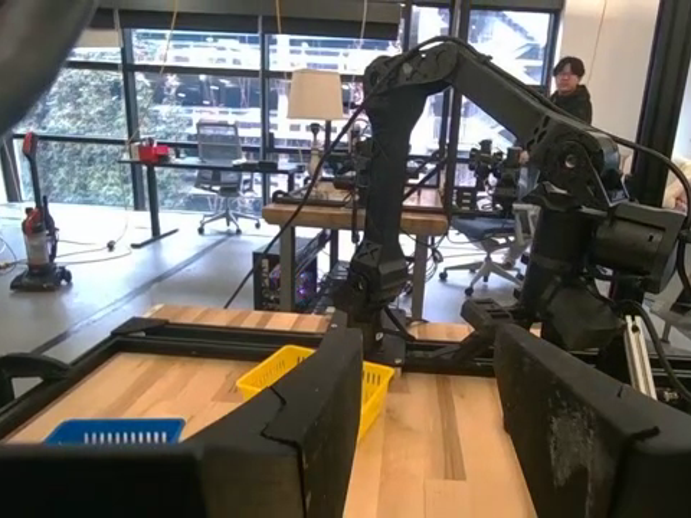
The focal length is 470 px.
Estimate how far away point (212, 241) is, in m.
4.479
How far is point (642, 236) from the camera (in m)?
0.425
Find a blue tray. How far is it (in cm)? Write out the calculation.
Location: (111, 432)
Edges: (52, 431), (180, 431)
Apparent size = 180 - 52 = 128 px
True size ≈ 11.7 cm
Distance from the camera = focal length × true size / apparent size = 470 × 11.7 / 128 = 43.0 cm
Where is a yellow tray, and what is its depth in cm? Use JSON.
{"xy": [375, 386], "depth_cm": 56.7}
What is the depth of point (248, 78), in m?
4.452
